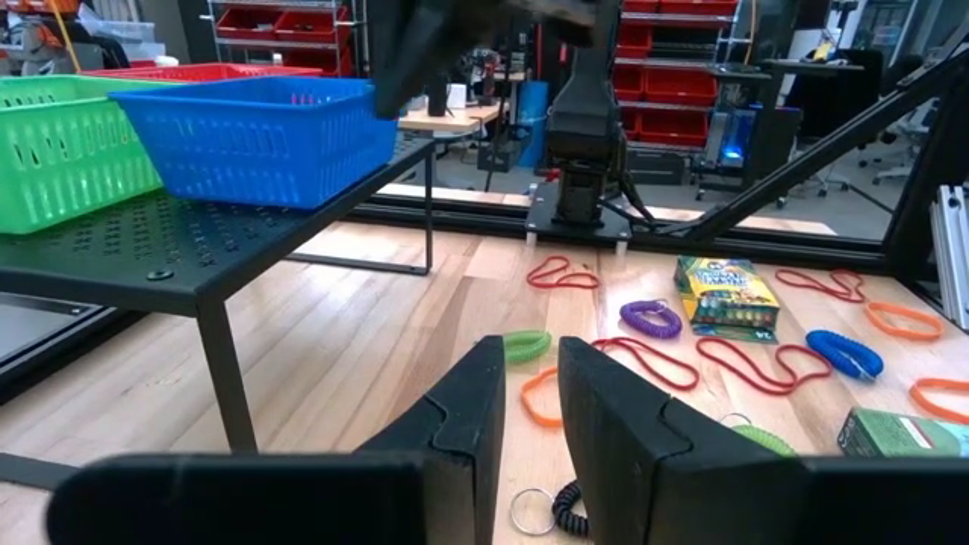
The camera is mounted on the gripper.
**Question:** Suppose the image is cut in two down the middle and only the left piece is saved. Is the blue basket @ column 261, row 141 in the saved piece?
**Answer:** yes

**Question:** Gust hitting the green basket @ column 76, row 164 on its outward-facing side: would it move right or left in the photo?
**Answer:** right

**Question:** Suppose the green basket @ column 76, row 164 gets bumped leftward in the photo. Does that move it toward the centre?
**Answer:** no

**Question:** To look directly at the blue basket @ column 261, row 141, should a person sharing the camera's viewpoint turn left or right?
**Answer:** left

**Question:** Would you be wrong to say the box @ column 732, row 305 is in neither the centre nor the left of the picture?
**Answer:** no

